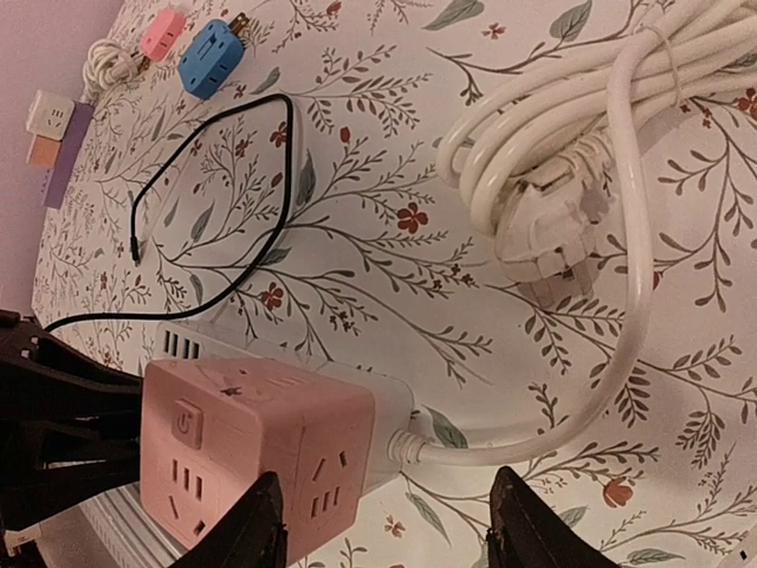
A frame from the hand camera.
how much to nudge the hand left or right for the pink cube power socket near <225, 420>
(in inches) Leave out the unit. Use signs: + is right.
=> -1.7
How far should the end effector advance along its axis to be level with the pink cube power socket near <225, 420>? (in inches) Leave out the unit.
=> 0.4
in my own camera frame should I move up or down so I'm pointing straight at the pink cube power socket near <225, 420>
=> up
